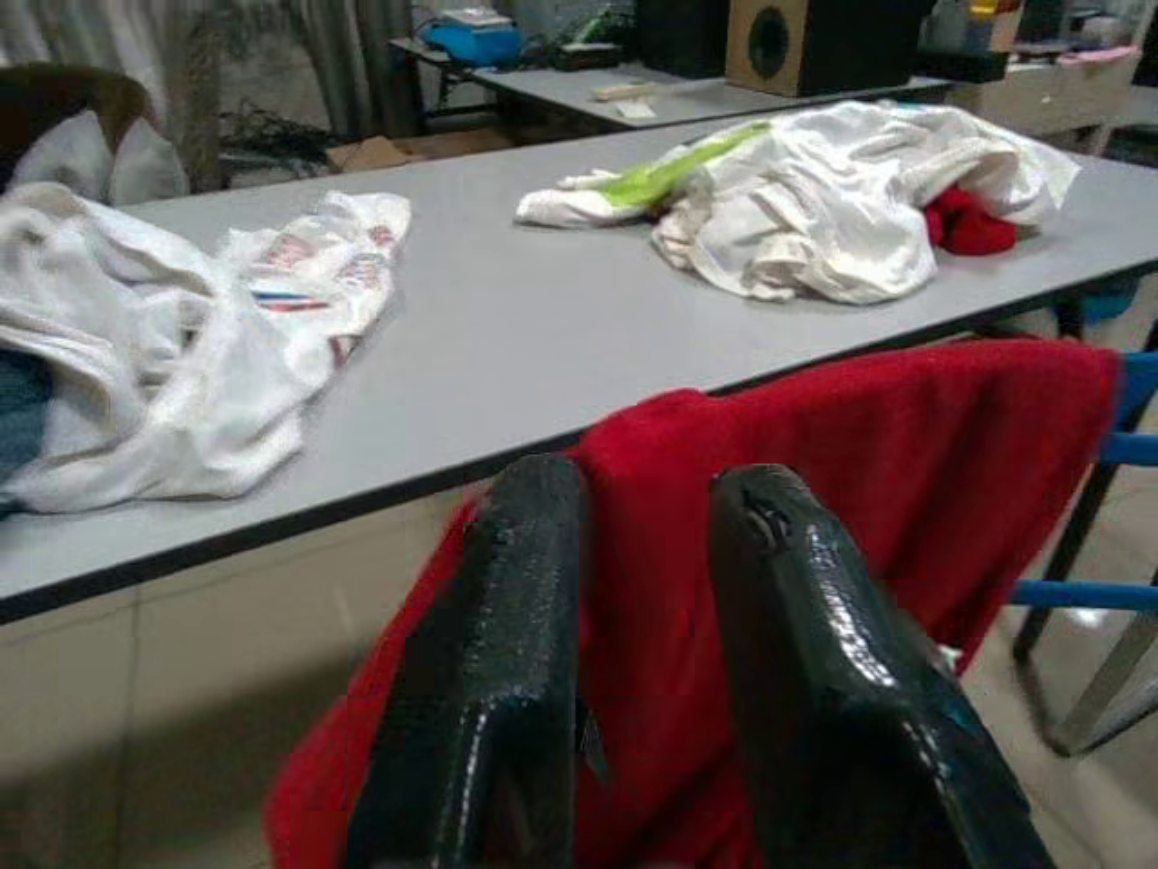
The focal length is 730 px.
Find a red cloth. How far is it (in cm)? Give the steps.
Position in the image: (959, 225)
Opposite edges: (931, 203), (996, 252)
Apparent size = √((996 − 931)² + (252 − 203)²) = 81 px
Physical size ≈ 7.4 cm
Depth = focal length × physical size / apparent size = 730 × 7.4 / 81 = 66.7 cm
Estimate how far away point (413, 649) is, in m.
0.062
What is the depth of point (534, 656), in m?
0.060
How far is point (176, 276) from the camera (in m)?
0.451
